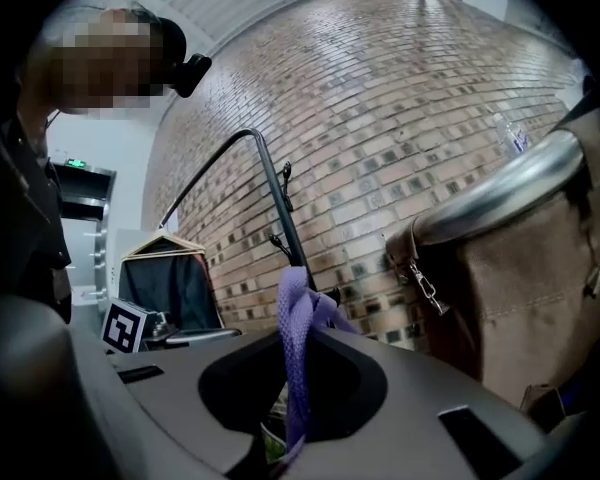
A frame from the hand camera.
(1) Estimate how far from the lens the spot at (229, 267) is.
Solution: Approximately 70.6 cm
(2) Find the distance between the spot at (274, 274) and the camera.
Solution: Approximately 59.2 cm
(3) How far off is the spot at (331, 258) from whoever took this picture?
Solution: Approximately 50.2 cm
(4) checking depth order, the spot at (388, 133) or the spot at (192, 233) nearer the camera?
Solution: The spot at (388, 133)
